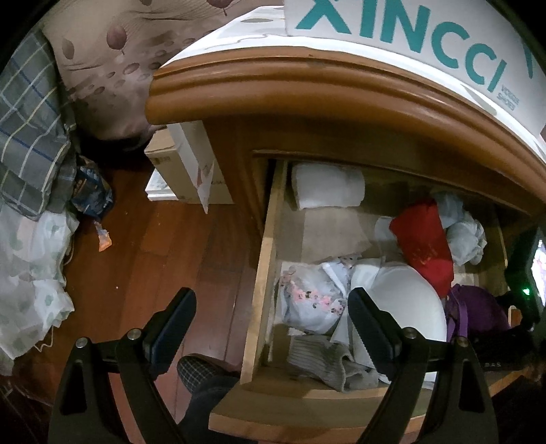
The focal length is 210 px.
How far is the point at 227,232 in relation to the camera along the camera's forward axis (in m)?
0.577

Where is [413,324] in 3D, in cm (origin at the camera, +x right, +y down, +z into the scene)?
(12.9, 8.4, 14.8)

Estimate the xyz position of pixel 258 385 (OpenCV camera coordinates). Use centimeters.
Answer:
(-1.2, 13.1, 14.6)

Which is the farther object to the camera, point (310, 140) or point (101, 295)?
point (101, 295)

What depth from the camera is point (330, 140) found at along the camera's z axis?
0.411ft

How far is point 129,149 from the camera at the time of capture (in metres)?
0.581

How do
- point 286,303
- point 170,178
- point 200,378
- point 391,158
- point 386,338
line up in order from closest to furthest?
1. point 386,338
2. point 391,158
3. point 286,303
4. point 200,378
5. point 170,178

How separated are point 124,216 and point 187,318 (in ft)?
2.457

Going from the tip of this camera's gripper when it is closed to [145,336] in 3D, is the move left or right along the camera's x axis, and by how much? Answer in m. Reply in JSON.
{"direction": "left", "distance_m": 0.051}

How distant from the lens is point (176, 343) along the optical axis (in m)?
0.078

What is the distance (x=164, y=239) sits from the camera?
0.583 metres

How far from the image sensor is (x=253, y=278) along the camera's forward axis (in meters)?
0.520

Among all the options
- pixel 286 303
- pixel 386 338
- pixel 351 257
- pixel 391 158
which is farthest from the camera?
pixel 351 257

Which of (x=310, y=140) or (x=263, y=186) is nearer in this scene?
(x=310, y=140)

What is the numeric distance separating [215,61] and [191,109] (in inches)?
1.06

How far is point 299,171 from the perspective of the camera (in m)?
0.266

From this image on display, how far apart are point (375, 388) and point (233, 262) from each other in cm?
45.8

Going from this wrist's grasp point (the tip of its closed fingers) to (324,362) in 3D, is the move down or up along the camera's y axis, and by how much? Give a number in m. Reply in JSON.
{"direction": "down", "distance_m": 0.080}

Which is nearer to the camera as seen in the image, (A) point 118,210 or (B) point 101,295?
(B) point 101,295

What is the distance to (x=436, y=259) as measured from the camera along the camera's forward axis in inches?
7.58

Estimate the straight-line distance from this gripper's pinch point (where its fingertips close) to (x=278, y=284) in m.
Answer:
0.102

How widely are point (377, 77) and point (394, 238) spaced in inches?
9.70

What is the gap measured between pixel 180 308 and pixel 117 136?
732 mm

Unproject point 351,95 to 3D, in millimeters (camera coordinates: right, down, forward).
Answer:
(33, -57, 71)

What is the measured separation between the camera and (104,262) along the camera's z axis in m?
0.564

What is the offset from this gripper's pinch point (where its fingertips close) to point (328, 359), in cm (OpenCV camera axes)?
(5.0, 7.7, 2.5)

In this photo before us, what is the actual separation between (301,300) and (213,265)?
389 millimetres
